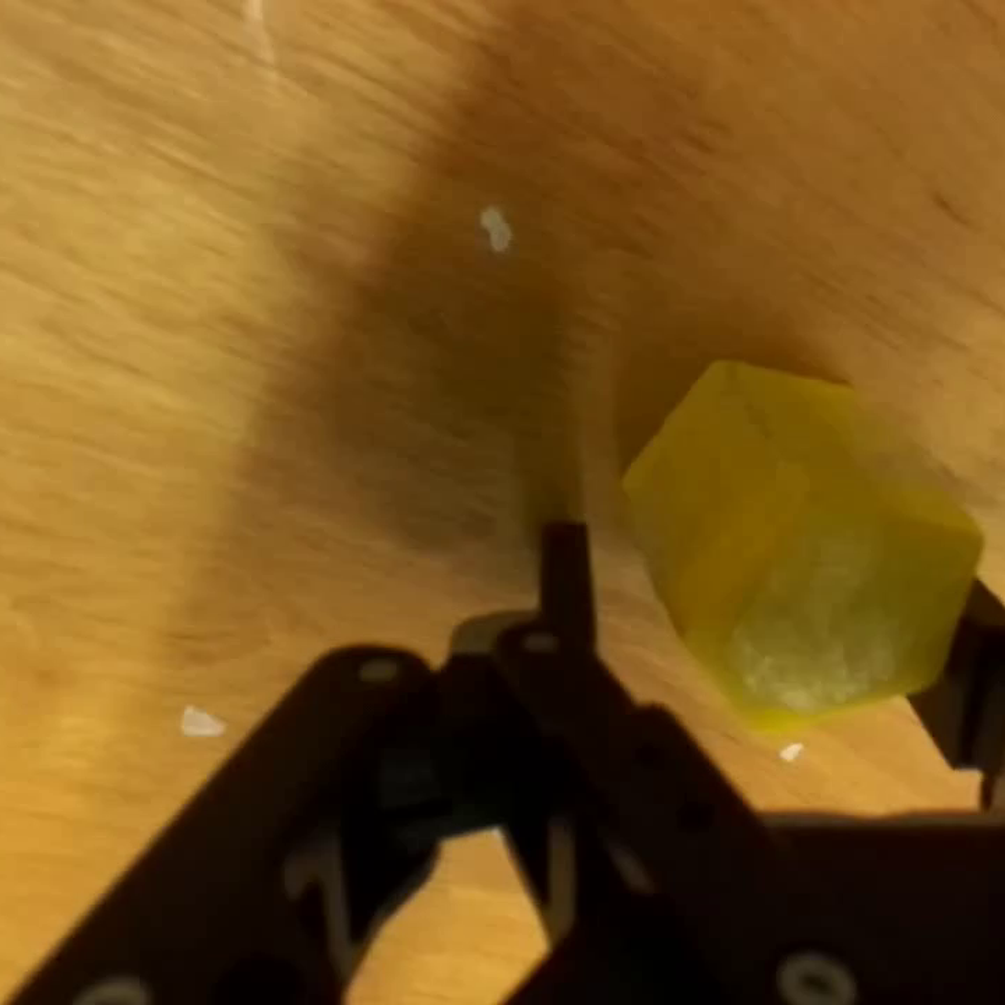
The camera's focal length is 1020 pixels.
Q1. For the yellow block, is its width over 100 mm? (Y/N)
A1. N

